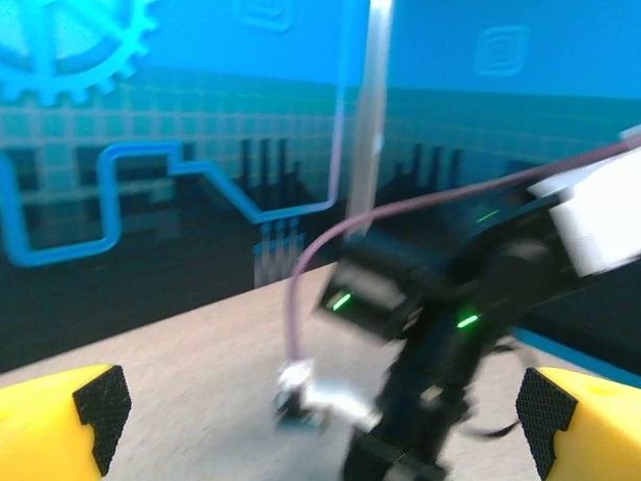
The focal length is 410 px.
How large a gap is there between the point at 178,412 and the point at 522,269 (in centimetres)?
43.1

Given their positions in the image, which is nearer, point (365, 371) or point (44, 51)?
point (44, 51)

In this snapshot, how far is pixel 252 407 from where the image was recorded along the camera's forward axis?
1.659 feet

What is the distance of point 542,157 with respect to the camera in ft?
2.229

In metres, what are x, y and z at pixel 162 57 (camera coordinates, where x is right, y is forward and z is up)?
(-0.225, 0.568, 0.260)

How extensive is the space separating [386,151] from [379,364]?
0.477 m

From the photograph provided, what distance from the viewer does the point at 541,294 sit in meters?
0.234

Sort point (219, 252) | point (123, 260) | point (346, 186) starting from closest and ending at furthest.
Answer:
point (123, 260) < point (219, 252) < point (346, 186)

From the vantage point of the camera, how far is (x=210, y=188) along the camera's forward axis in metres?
0.681

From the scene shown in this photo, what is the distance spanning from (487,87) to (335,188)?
14.24 inches

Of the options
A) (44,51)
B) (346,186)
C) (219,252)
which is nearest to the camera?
(44,51)

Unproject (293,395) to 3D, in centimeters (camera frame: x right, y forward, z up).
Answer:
(-1.9, 28.7, -11.0)

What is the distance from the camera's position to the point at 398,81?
834 mm

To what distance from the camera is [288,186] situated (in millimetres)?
805

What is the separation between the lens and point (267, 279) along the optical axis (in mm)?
833

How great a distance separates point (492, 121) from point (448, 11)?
0.717 feet

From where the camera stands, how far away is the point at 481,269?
248mm

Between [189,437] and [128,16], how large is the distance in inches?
21.00

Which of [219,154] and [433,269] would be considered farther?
[219,154]

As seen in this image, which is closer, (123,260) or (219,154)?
(123,260)

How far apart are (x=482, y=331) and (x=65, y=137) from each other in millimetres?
532

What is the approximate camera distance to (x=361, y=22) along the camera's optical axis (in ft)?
2.687

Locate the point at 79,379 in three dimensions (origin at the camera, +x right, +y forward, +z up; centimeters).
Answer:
(-4.8, 8.0, -2.8)
